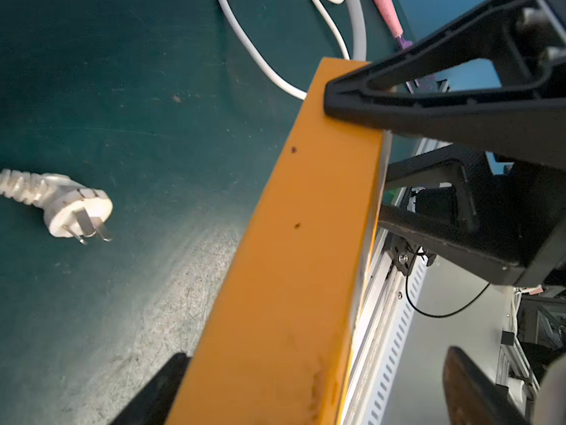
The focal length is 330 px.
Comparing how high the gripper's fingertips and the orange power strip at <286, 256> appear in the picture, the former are lower.
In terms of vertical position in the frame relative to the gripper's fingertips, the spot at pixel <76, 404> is further down.
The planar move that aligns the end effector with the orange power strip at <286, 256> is 0 in to the left and 1 in up.
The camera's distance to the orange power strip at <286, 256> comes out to 4 in.
